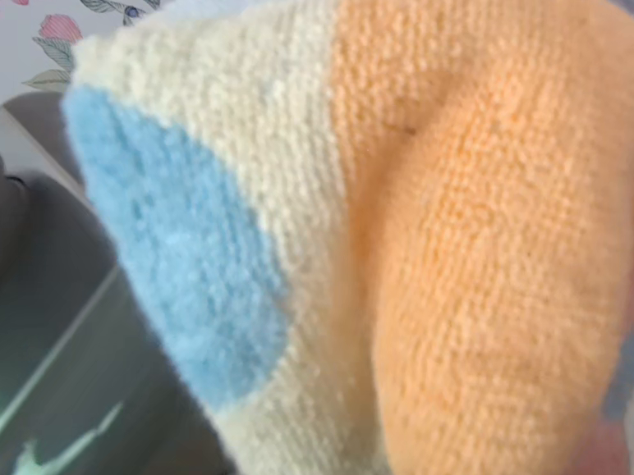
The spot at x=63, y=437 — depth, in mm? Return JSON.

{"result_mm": 107}

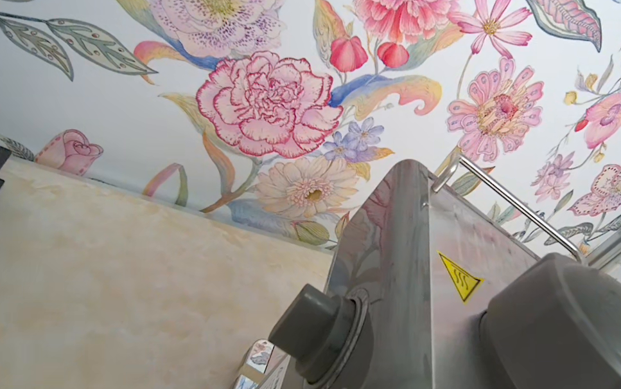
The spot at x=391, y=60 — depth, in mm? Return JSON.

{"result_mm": 495}

